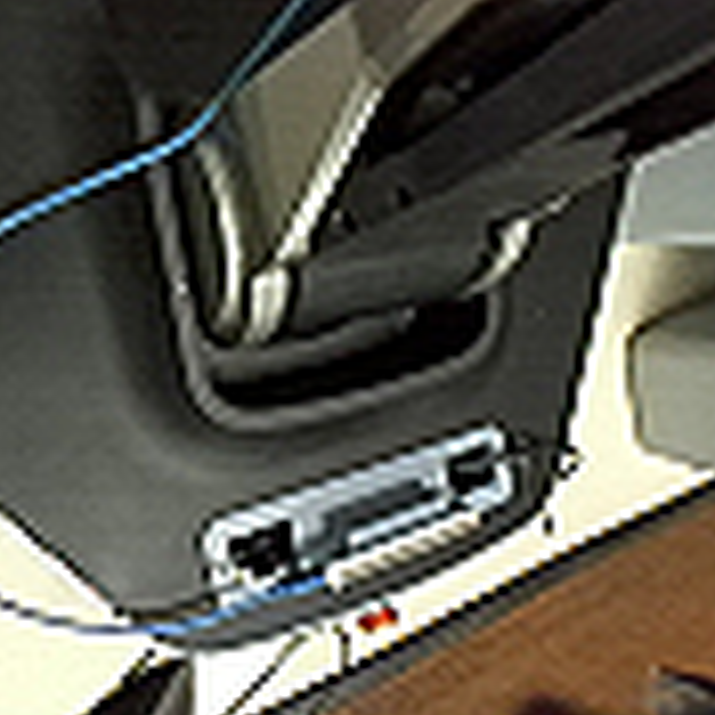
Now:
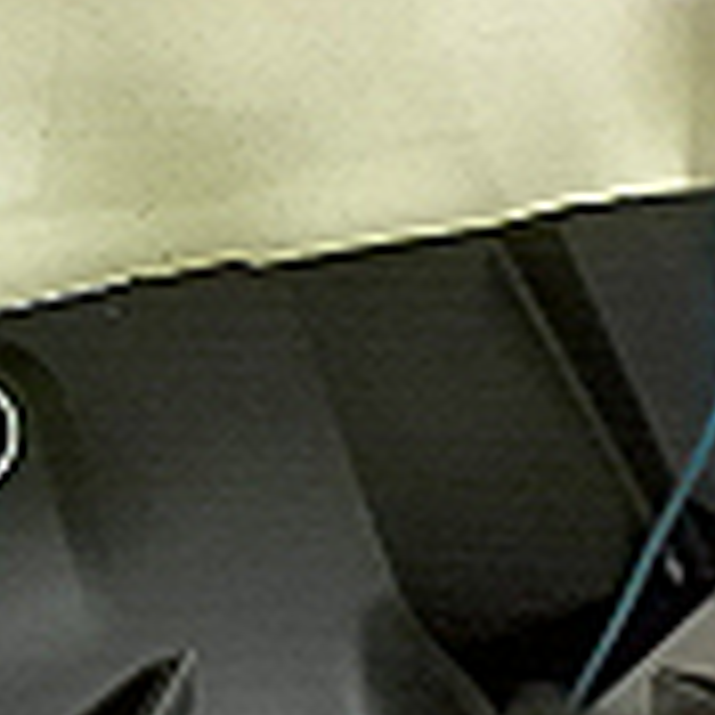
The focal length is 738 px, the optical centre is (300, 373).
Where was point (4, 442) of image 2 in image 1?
out of view
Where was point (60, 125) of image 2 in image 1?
out of view
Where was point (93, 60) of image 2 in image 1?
out of view
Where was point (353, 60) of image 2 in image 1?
out of view
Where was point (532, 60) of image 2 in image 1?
out of view
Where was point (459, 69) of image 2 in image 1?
out of view
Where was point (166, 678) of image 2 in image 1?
on the gripper
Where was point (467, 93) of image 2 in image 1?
out of view
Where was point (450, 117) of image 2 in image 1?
out of view
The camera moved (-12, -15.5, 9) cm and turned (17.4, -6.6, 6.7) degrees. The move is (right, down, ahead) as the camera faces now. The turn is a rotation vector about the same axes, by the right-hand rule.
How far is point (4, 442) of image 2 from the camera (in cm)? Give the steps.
In image 1: out of view, so can't triangulate
Depth by eye ≈ 31.3 cm
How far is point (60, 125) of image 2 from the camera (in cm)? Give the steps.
In image 1: out of view, so can't triangulate
Depth by eye ≈ 66.8 cm
